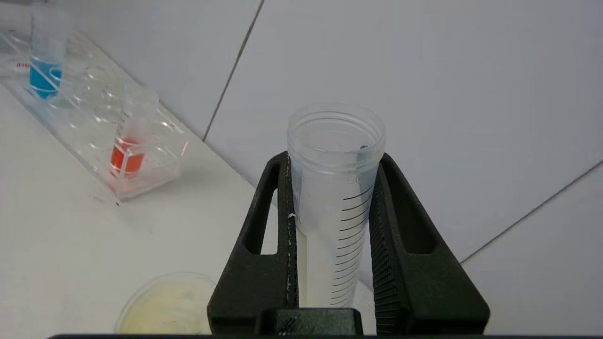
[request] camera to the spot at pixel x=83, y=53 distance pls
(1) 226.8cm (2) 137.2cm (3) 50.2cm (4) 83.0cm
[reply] 3
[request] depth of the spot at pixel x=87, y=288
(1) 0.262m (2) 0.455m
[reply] 1
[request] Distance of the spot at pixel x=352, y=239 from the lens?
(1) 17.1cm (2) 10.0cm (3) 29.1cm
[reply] 1
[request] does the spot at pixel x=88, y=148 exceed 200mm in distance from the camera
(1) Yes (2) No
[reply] 1
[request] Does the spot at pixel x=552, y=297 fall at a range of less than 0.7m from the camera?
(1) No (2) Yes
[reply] 2
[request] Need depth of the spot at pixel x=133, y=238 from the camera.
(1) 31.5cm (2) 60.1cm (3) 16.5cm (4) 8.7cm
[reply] 1
